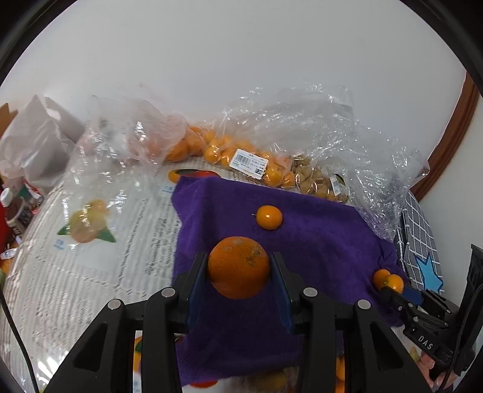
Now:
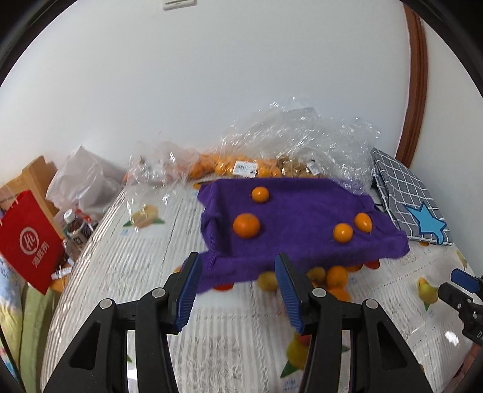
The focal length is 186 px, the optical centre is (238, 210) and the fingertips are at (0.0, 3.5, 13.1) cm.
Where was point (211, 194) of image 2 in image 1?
[194, 208]
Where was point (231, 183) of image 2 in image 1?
[228, 189]
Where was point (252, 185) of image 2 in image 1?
[258, 199]
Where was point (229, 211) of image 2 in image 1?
[219, 237]
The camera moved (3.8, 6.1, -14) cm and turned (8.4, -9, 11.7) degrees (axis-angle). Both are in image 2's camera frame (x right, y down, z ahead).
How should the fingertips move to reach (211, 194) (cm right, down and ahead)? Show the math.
Match in image 1: (194, 208)
Lens distortion: small
With the camera's turn undone = (194, 208) rotated by (-8.4, 9, -11.7) degrees = (227, 241)
Disparity in y = 241 - 194 = 47 px
Pixels from centre = 241 - 210 = 31 px
Depth = (focal length * move down - pixels from centre * move ahead) / disparity = (186 * 6.1 - 31 * (-14)) / 47 = (1134.6 - (-434)) / 47 = 1568.6 / 47 = 33.4 cm
Right of the camera: about -5.0 cm
Down from the camera: about -2.7 cm
From the fingertips = (right, down, depth) - fingertips = (-5.0, -2.7, 33.4) - (0.0, 3.5, 13.1) = (-5.0, -6.2, 20.3) cm
Between the fingers? no
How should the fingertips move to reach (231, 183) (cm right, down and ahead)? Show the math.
Match in image 1: (228, 189)
Lens distortion: small
With the camera's turn undone = (228, 189) rotated by (-8.4, 9, -11.7) degrees = (256, 216)
Disparity in y = 216 - 183 = 33 px
Pixels from centre = 216 - 210 = 6 px
Depth = (focal length * move down - pixels from centre * move ahead) / disparity = (186 * 6.1 - 6 * (-14)) / 33 = (1134.6 - (-84)) / 33 = 1218.6 / 33 = 36.9 cm
Right of the camera: about -1.5 cm
Down from the camera: about -5.2 cm
From the fingertips = (right, down, depth) - fingertips = (-1.5, -5.2, 36.9) - (0.0, 3.5, 13.1) = (-1.5, -8.7, 23.8) cm
Between the fingers? no
